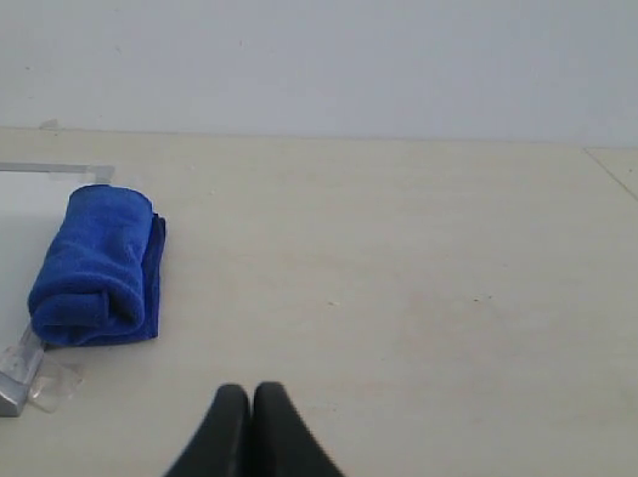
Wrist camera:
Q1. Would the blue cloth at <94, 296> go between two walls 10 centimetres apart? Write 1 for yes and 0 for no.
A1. 1

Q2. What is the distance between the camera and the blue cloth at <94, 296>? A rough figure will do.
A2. About 37 centimetres.

